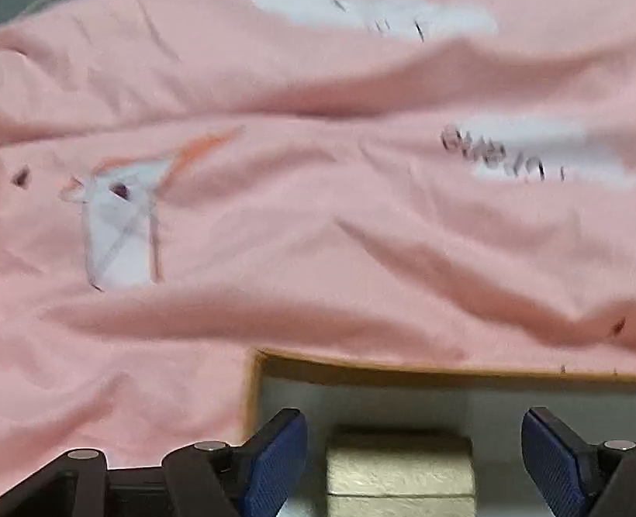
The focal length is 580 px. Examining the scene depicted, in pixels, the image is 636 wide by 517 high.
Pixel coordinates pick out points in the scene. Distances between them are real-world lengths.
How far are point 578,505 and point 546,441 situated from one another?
0.022m

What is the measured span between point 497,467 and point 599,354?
10.9cm

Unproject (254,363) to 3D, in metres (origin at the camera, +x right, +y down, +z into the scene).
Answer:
(-0.020, 0.032, 0.178)

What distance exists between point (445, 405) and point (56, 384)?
0.188m

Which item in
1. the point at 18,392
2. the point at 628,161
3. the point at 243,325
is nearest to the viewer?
the point at 18,392

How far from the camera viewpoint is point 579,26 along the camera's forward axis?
1.435 ft

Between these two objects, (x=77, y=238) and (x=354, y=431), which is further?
(x=77, y=238)

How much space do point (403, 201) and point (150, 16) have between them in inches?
9.56

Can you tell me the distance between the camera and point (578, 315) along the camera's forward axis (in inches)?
12.47

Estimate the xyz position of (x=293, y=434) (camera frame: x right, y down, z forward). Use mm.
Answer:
(-6, 39, 126)

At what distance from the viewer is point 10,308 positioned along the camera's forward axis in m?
0.297

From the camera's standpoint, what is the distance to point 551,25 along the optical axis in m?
0.444

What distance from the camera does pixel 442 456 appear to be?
0.729ft

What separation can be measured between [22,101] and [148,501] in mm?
357

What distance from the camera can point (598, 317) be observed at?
0.317m

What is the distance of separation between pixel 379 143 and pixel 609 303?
180mm

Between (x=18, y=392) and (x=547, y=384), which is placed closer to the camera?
(x=547, y=384)

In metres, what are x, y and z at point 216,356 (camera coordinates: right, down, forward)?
(-0.053, 0.050, 0.296)

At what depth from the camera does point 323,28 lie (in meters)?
0.438

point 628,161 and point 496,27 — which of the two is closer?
point 628,161

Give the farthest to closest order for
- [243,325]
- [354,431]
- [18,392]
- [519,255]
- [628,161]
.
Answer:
[628,161]
[519,255]
[243,325]
[18,392]
[354,431]

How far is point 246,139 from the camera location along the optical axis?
355 mm

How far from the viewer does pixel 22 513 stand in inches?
3.07
